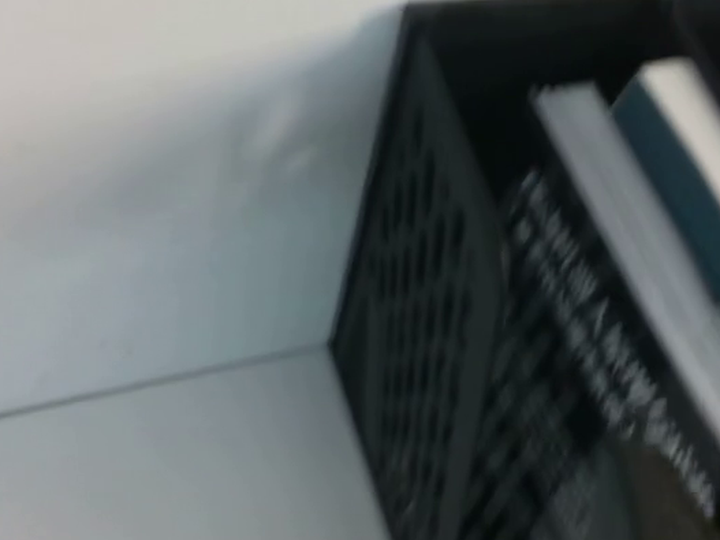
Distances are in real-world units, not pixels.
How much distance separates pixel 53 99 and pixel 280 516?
0.871ft

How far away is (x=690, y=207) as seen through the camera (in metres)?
0.286

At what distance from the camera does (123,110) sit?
0.975 feet

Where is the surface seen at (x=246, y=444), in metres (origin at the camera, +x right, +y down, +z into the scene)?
(-0.064, 0.100, 0.469)

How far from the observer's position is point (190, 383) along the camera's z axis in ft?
1.574

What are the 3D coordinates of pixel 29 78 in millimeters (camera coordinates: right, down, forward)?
(-105, -61, 267)

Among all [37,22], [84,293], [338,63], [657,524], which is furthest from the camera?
[84,293]

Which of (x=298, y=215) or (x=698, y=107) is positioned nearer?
(x=698, y=107)

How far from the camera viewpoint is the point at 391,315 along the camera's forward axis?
0.397 metres

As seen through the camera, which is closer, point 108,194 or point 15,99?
point 15,99

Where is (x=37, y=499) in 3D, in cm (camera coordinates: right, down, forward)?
(-16.9, 12.1, 43.7)

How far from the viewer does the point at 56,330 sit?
0.405 m

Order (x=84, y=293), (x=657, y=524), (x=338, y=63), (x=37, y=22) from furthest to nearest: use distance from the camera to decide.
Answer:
(x=84, y=293) → (x=338, y=63) → (x=37, y=22) → (x=657, y=524)

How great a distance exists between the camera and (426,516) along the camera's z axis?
1.335 feet

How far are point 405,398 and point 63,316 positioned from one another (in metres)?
0.168

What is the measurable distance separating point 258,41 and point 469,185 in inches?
3.52

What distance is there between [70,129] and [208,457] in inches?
8.98

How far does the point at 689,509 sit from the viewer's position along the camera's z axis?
0.291 ft

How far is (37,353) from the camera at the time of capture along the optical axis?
1.365 ft

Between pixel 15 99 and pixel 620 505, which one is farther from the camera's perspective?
pixel 15 99

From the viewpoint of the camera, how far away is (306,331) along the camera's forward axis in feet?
1.660

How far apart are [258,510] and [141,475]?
0.067 meters

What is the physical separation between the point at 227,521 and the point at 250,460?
36 mm
